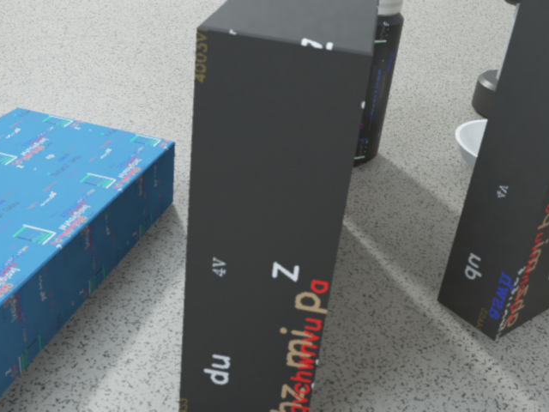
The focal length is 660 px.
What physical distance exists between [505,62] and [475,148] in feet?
0.832

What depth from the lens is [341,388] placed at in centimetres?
31.2

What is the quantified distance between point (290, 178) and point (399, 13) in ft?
0.994

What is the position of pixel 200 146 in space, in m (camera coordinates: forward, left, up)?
(0.225, 0.025, 0.020)

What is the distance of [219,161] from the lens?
0.745 ft

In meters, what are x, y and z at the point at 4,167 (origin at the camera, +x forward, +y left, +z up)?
(0.370, 0.148, 0.021)

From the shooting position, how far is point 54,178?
0.366 metres

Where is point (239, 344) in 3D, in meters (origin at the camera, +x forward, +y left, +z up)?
(0.264, 0.014, -0.055)

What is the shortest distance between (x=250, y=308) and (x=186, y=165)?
25.8 centimetres

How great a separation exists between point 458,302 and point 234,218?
0.595ft

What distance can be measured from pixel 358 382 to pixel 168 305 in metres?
0.107

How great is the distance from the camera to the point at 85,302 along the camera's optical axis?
348 millimetres

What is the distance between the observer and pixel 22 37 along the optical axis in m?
0.717

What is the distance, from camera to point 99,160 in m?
0.390

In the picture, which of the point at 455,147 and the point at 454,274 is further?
the point at 455,147

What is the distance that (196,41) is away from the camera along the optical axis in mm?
208

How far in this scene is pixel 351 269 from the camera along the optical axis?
1.311 feet

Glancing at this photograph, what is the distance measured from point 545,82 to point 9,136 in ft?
0.992

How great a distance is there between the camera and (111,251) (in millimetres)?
366
